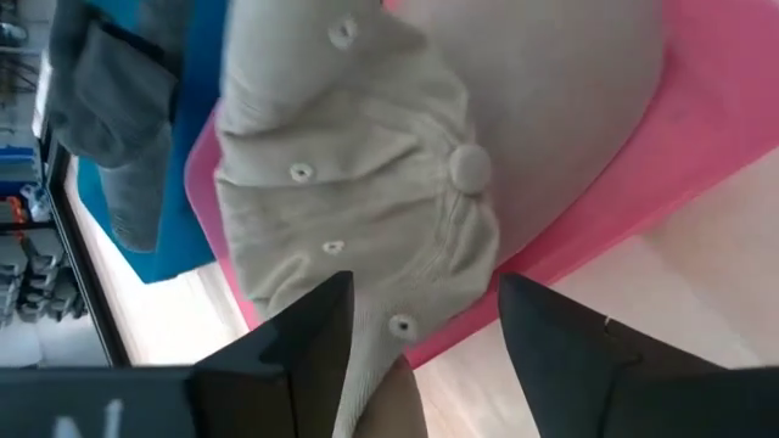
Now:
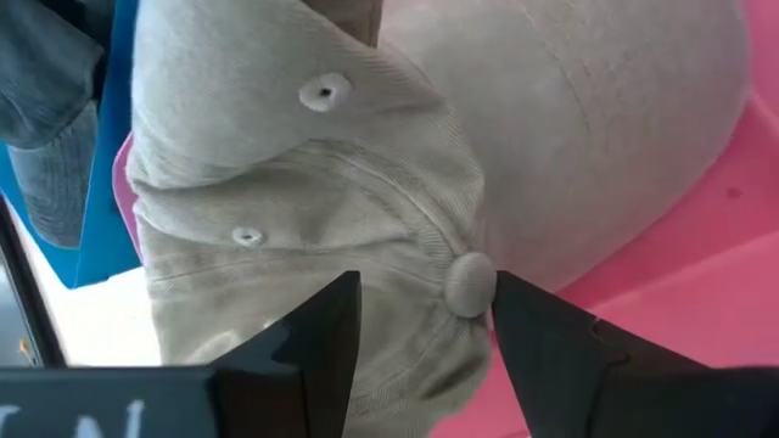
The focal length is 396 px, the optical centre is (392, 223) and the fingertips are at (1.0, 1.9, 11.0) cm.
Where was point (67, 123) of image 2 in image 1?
[148, 142]
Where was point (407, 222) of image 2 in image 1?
[415, 132]
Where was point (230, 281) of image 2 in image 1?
[289, 225]
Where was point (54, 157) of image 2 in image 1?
[137, 171]
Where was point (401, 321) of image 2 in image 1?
[426, 222]
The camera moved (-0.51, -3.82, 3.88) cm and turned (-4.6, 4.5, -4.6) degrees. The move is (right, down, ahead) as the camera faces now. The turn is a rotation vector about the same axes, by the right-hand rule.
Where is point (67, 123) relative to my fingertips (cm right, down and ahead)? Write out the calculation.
Same point in image 1: (148, 142)
Lens distortion: small
Without the rotation = (148, 142) rotated by (4.6, -4.5, 4.6) degrees = (106, 81)
Parallax in y = 81 - 123 = -42 px
Pixels from centre = 81 - 223 = -142 px
Depth = (focal length * move down - pixels from centre * move ahead) / parallax = (396 * (-3.82) - (-142) * 3.88) / (-42) = (-1512.72 - (-550.96)) / (-42) = -961.76 / (-42) = 22.9 cm
Right of the camera: about -19.1 cm
Down from the camera: about -5.8 cm
From the fingertips = (right, down, depth) - fingertips = (-19.1, -5.8, 22.9) - (1.0, 1.9, 11.0) = (-20.1, -7.7, 11.9) cm
Is that point where the fingertips would close? no
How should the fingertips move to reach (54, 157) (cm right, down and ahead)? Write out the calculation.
Same point in image 1: (137, 171)
Lens distortion: small
Without the rotation = (137, 171) rotated by (4.6, -4.5, 4.6) degrees = (93, 111)
Parallax in y = 111 - 157 = -46 px
Pixels from centre = 111 - 223 = -112 px
Depth = (focal length * move down - pixels from centre * move ahead) / parallax = (396 * (-3.82) - (-112) * 3.88) / (-46) = (-1512.72 - (-434.56)) / (-46) = -1078.16 / (-46) = 23.4 cm
Right of the camera: about -20.3 cm
Down from the camera: about -4.0 cm
From the fingertips = (right, down, depth) - fingertips = (-20.3, -4.0, 23.4) - (1.0, 1.9, 11.0) = (-21.3, -5.9, 12.4) cm
Is that point where the fingertips would close? no
